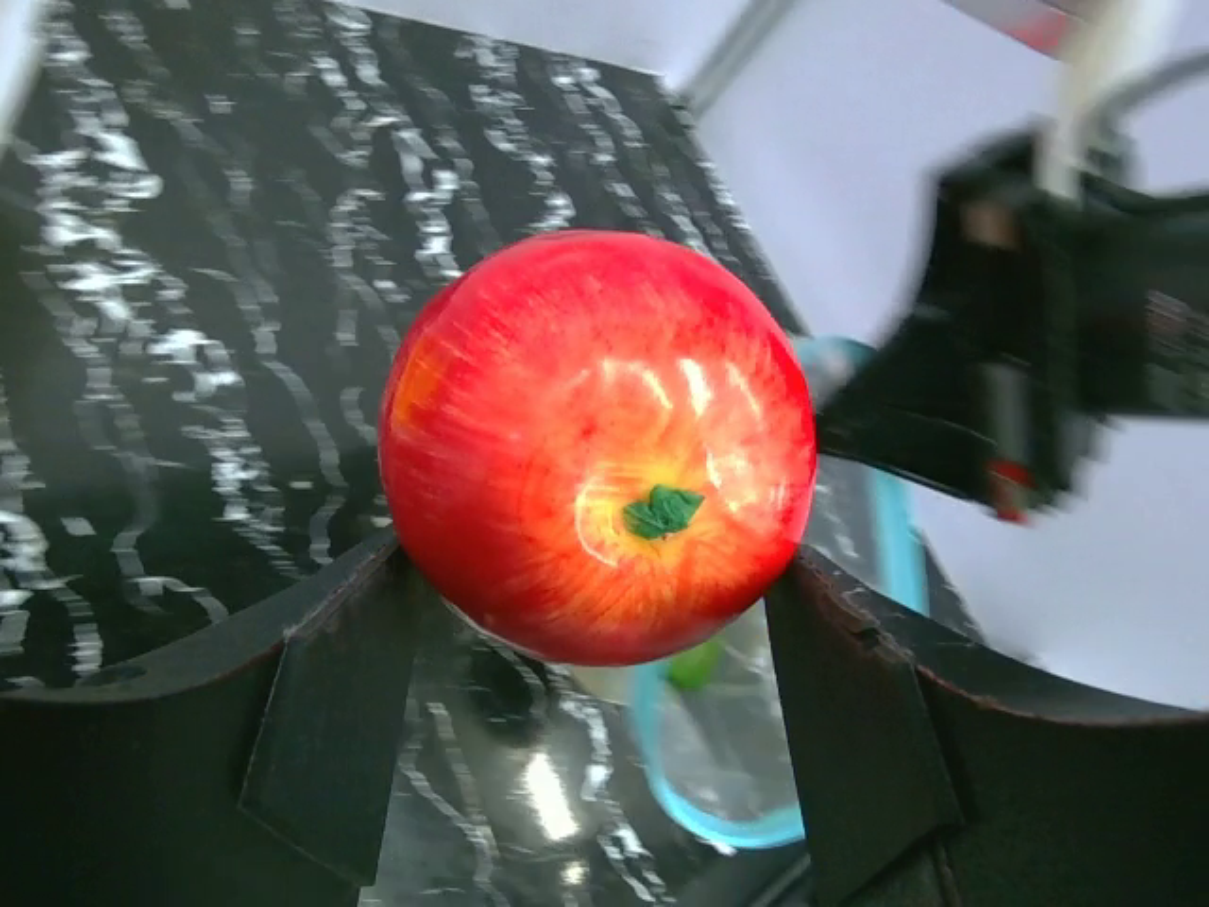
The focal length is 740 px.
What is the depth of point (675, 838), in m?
0.427
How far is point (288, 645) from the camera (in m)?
0.086
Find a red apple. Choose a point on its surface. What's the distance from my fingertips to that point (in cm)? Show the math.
Where the fingertips would meet: pixel (597, 556), depth ≈ 14.9 cm
Red apple: pixel (597, 454), depth ≈ 10.5 cm
Ahead = object depth - fingertip depth = 10.5 - 14.9 = -4.4 cm
Right of the fingertips ≈ 0.1 cm
Down from the fingertips ≈ -2.0 cm
Distance = sqrt(ahead^2 + right^2 + down^2) = sqrt((-4.4)^2 + 0.1^2 + (-2.0)^2) = 4.8 cm
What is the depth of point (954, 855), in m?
0.071
